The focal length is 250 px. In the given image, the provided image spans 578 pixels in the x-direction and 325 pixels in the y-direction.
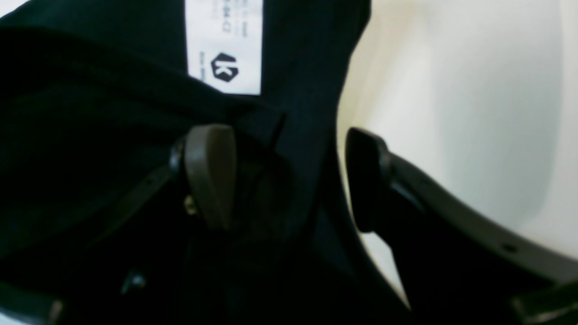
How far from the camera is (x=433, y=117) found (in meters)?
0.130

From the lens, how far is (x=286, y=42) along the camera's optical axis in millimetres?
104

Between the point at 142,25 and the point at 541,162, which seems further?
the point at 541,162

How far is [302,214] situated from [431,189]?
0.053 metres

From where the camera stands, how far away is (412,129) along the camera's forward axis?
0.129 m

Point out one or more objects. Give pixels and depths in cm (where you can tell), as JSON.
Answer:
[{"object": "label", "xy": [224, 50], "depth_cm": 11.1}, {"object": "T-shirt", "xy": [90, 136]}]

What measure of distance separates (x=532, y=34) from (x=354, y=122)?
11.6 centimetres

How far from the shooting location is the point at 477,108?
0.435 feet

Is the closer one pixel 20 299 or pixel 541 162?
pixel 20 299

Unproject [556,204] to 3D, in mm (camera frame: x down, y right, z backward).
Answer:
(23, 151, -137)

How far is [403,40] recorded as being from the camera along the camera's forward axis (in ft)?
0.424

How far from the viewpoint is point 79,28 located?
102mm

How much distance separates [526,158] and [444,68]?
0.225 ft

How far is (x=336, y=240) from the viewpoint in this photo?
0.361 feet

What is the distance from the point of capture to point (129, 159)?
11.3 centimetres

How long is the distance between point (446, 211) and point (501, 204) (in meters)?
0.105

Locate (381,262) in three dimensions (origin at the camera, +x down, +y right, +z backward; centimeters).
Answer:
(4.6, 4.3, -11.6)

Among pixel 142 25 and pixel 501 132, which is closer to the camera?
pixel 142 25
